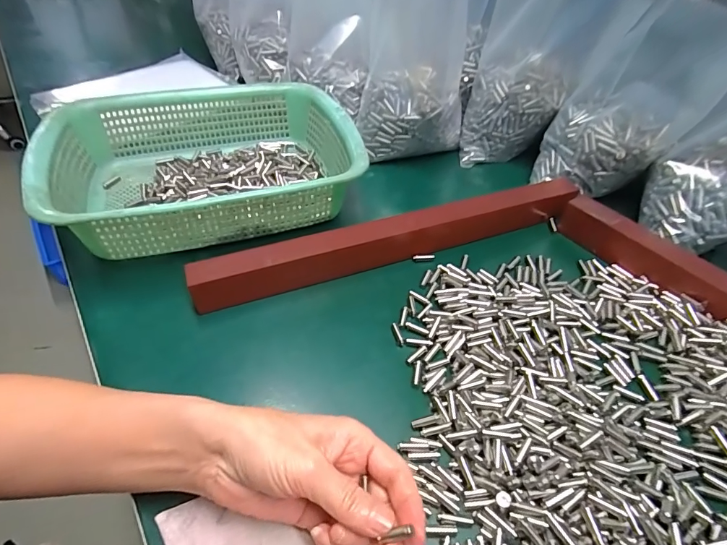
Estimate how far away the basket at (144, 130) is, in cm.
43.9
